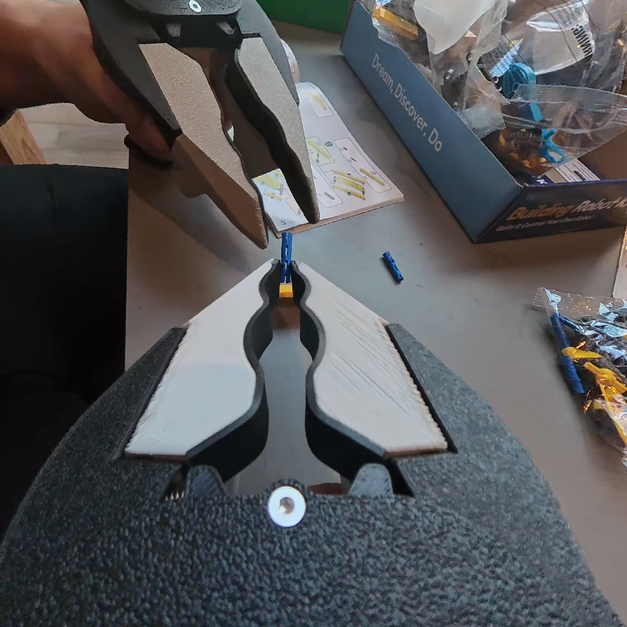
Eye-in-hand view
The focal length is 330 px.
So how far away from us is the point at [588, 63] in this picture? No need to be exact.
0.26 metres

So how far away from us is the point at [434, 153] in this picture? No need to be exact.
0.29 metres

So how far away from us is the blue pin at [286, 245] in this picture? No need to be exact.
0.15 metres

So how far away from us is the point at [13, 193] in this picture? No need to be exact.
0.29 metres

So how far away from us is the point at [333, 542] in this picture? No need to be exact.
0.05 metres

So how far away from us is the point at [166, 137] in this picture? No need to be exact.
0.14 metres

